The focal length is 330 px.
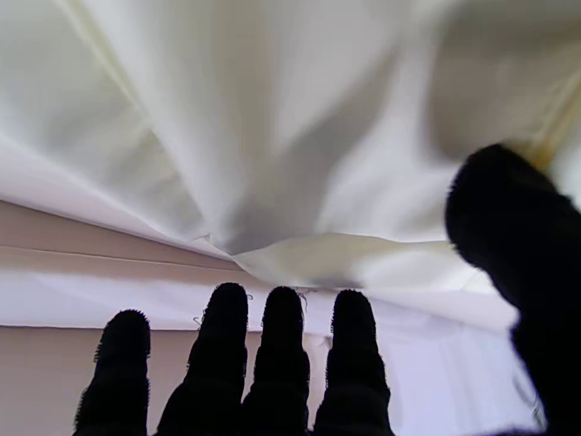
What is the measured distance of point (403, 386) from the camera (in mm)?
539

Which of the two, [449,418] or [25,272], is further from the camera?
[449,418]

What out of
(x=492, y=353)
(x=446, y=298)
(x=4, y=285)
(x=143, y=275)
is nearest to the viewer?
(x=4, y=285)

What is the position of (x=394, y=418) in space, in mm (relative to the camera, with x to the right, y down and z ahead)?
(157, 302, 502)

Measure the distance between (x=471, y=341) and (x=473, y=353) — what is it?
26 mm

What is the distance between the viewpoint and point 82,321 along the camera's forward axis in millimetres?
302

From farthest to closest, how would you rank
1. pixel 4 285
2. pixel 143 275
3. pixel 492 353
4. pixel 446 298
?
pixel 492 353 > pixel 446 298 > pixel 143 275 > pixel 4 285

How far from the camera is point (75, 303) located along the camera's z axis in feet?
0.994

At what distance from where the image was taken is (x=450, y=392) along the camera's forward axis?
1.975 ft

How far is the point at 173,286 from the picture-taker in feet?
1.200

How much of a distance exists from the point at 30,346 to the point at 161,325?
11.1 cm

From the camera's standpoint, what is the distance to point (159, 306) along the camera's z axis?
347 millimetres

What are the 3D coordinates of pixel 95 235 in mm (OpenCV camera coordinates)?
(-205, 18, 342)

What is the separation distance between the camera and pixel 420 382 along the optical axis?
570 mm

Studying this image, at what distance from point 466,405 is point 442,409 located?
0.250ft

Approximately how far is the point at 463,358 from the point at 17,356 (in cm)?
72.3

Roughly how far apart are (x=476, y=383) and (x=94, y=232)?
726mm

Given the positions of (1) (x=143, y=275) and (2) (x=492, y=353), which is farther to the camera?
(2) (x=492, y=353)

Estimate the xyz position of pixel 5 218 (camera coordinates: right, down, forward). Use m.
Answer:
(-0.268, 0.001, 0.300)

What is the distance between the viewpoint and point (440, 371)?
0.612 m

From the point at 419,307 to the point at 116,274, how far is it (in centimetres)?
53.2

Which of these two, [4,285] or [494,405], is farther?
[494,405]

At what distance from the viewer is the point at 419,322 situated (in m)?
0.639
